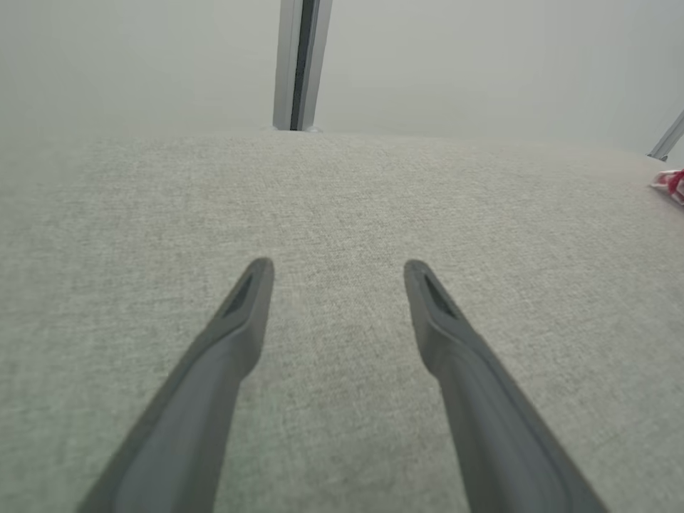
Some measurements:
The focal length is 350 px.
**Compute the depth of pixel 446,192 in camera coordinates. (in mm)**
219 millimeters

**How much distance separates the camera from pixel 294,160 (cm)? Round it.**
22 centimeters

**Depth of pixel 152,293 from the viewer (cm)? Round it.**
12 centimeters

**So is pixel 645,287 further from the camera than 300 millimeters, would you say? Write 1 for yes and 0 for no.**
0

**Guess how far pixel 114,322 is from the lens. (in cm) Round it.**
11 centimeters

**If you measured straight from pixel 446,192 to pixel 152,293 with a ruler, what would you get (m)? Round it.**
0.17 meters

